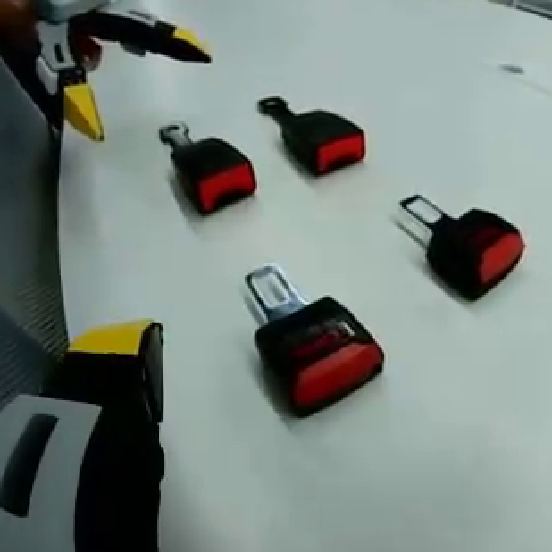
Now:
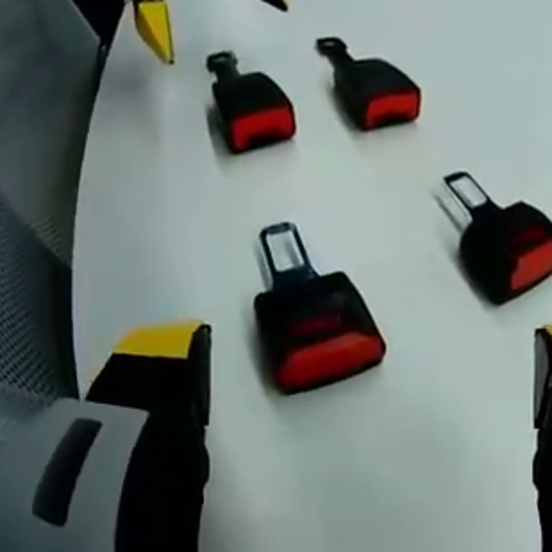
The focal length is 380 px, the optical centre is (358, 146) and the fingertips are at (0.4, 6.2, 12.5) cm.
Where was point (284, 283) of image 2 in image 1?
[277, 317]
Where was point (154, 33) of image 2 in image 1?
[82, 112]
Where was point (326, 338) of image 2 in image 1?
[327, 354]
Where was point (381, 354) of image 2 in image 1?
[380, 360]
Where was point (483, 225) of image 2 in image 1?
[443, 237]
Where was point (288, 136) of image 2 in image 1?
[250, 191]
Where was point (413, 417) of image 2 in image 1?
[422, 411]
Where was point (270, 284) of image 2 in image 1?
[265, 321]
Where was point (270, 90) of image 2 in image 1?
[227, 151]
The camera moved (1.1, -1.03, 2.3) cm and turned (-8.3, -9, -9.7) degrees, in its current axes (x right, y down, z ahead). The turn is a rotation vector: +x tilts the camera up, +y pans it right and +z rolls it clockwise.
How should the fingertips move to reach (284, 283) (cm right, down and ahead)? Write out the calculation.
Match in image 1: (277, 317)
Lens distortion: too large to triangulate
Estimated depth ≈ 17.7 cm
Right of the camera ≈ -3.6 cm
Down from the camera ≈ 6.8 cm
From the fingertips = (right, down, depth) − fingertips = (-3.6, 6.8, 17.7) − (0.4, 6.2, 12.5) = (-4.0, 0.6, 5.2) cm
If I closed now, would that point be between the fingertips? no
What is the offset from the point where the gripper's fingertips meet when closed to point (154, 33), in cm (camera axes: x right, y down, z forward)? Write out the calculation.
Match in image 1: (82, 112)
Lens distortion: too large to triangulate
Estimated depth ≈ 25.3 cm
Right of the camera ≈ -15.7 cm
Down from the camera ≈ -8.7 cm
From the fingertips = (right, down, depth) − fingertips = (-15.7, -8.7, 25.3) − (0.4, 6.2, 12.5) = (-16.1, -14.9, 12.8) cm
If I closed now, would that point be between the fingertips? no
